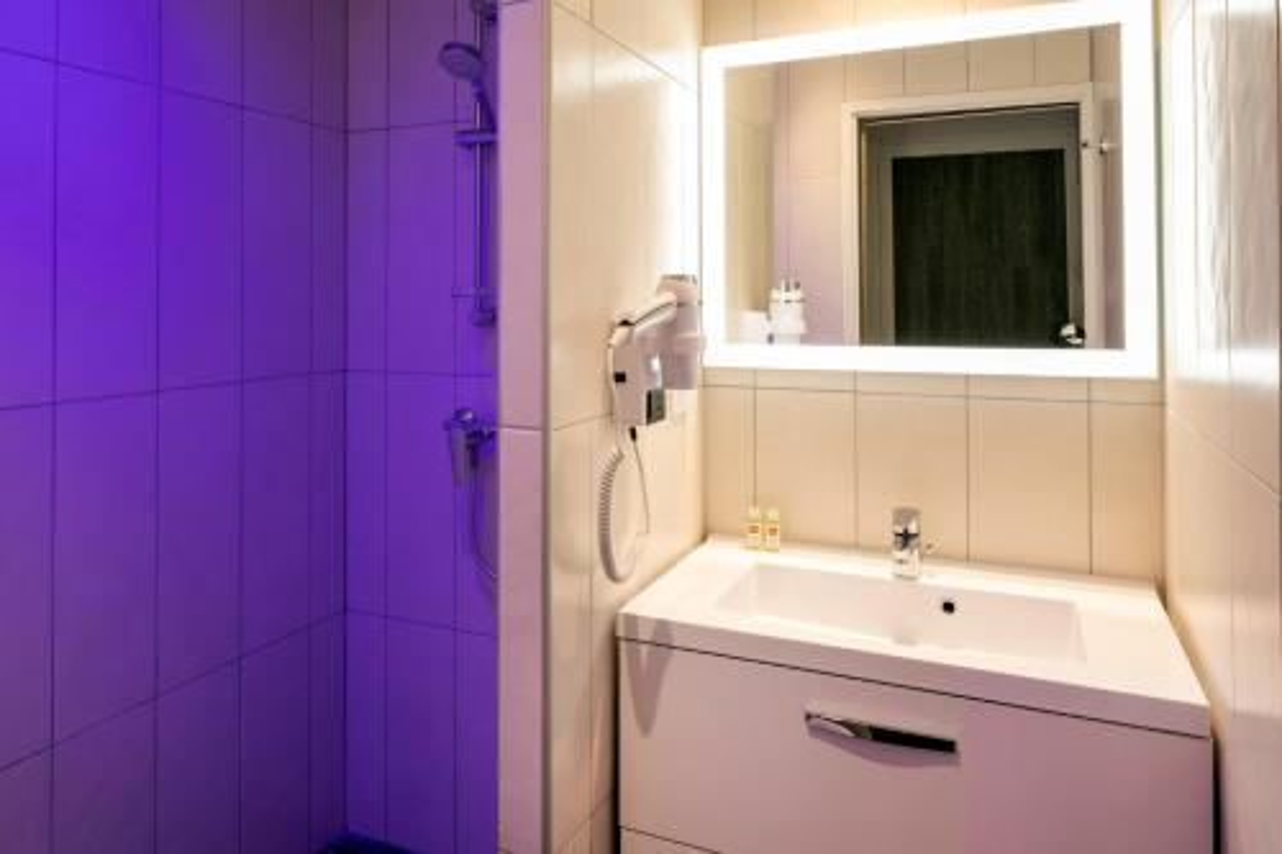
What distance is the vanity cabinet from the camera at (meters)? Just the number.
1.28

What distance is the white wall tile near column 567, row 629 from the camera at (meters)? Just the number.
1.34

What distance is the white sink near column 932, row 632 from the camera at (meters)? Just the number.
1.55

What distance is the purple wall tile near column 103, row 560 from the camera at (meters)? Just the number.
1.60

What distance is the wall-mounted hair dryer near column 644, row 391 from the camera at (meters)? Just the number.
1.43

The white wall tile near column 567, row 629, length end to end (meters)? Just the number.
0.53

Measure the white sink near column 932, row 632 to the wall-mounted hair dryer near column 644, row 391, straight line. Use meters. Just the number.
0.56

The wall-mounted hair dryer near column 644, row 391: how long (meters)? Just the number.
0.42

